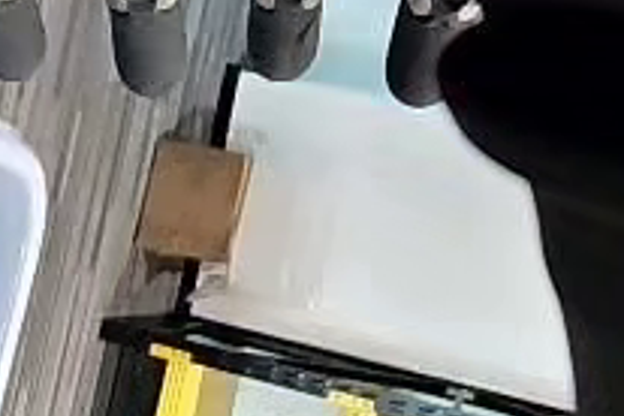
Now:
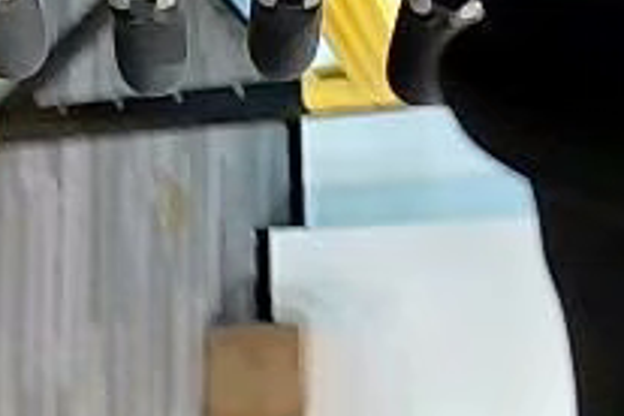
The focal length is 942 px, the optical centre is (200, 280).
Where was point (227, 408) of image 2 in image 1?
[162, 218]
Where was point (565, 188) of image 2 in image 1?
on the gripper
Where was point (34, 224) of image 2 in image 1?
out of view
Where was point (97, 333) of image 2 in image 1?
[57, 108]
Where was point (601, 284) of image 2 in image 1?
on the gripper
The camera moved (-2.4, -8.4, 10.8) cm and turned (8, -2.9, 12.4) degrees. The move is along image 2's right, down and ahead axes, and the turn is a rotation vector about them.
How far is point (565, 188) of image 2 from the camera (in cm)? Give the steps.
In image 1: it moves with the camera, so can't triangulate
Depth by eye ≈ 6.1 cm
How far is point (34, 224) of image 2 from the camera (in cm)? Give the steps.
In image 1: out of view, so can't triangulate
Depth by eye ≈ 109.7 cm
